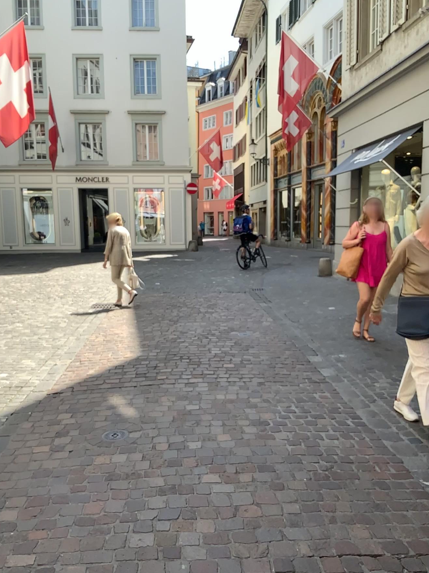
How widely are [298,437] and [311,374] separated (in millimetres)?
1440

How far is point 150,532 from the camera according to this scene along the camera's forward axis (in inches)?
98.2

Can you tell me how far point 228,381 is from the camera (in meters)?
4.72

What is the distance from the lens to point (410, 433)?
3.71 metres

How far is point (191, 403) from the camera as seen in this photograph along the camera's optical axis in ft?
13.7

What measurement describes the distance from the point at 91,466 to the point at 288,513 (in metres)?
1.24

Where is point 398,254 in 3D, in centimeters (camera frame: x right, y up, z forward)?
(130, 22, 369)

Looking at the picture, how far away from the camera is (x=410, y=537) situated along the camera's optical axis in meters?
2.49

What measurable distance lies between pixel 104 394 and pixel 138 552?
219 cm

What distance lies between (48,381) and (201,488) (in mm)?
2429

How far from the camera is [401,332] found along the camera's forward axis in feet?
11.7

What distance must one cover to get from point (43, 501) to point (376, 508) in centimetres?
177

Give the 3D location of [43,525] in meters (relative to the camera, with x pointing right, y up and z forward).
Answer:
(-0.85, -1.19, 2.59)

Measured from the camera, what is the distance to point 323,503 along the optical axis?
2751mm

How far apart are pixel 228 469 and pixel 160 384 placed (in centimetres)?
169

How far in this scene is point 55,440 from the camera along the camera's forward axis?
140 inches

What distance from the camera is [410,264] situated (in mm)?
3606

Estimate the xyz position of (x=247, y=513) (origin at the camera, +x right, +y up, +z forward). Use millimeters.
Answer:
(169, -1152, 2645)
